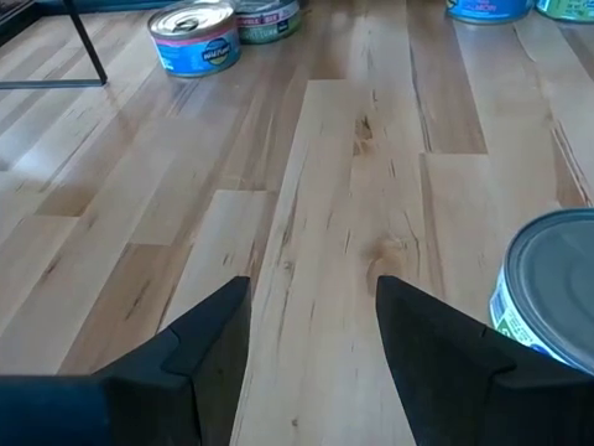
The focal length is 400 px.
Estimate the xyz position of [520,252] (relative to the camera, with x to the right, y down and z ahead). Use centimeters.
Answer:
(9.6, 1.3, 17.5)

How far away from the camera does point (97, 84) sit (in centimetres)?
39.2

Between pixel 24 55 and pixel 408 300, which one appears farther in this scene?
pixel 24 55

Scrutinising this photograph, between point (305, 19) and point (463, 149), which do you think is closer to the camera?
point (463, 149)

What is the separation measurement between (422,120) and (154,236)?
0.21 meters

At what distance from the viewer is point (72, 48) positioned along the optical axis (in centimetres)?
46.5

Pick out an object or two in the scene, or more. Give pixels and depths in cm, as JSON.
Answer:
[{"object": "silver-lidded tin", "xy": [589, 291], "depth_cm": 15.9}]

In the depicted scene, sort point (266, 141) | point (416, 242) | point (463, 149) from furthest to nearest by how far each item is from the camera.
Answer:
point (266, 141) > point (463, 149) > point (416, 242)

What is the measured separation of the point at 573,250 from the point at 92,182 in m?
0.29

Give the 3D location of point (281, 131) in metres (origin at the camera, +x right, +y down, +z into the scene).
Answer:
(-0.012, -0.069, 0.307)

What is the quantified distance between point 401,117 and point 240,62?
180 mm

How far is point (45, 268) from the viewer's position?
0.23 meters

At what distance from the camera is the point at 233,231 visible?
24.1cm

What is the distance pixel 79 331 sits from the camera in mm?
203

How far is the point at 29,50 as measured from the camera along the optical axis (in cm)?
47.5

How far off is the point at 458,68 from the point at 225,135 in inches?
8.08

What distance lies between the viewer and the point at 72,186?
0.29m

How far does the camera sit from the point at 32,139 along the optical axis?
0.34 meters
